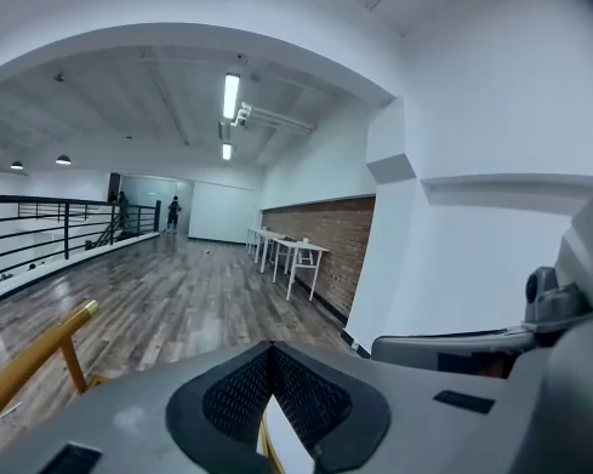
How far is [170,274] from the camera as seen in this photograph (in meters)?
2.29

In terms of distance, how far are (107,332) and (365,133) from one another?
10.010 ft

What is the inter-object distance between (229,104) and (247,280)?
9.430ft

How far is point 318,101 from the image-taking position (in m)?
2.65

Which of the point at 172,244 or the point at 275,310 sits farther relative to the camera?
the point at 172,244

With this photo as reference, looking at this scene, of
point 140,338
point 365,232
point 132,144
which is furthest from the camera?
point 132,144

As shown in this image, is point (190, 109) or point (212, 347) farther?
point (190, 109)

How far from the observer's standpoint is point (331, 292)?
2269mm

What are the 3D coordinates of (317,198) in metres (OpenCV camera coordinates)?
(0.309, -0.575, 2.730)

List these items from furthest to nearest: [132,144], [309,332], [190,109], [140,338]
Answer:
[132,144] > [190,109] > [309,332] > [140,338]

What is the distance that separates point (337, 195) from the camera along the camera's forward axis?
226.6 centimetres

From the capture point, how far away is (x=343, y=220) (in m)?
2.32

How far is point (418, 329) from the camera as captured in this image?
46.94 inches

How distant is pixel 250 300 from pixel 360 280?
4.286 ft

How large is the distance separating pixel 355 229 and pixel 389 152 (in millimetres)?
975

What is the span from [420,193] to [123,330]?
248.3cm

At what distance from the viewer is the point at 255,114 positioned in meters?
2.76

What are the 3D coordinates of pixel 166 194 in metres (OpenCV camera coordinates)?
(-3.840, -1.366, 4.669)

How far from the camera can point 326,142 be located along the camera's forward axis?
8.705ft

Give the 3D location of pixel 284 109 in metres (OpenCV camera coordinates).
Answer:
(-0.158, -2.320, 3.026)

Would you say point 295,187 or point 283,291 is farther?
point 295,187

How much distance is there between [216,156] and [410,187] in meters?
5.28

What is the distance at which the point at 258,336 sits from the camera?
1414 millimetres
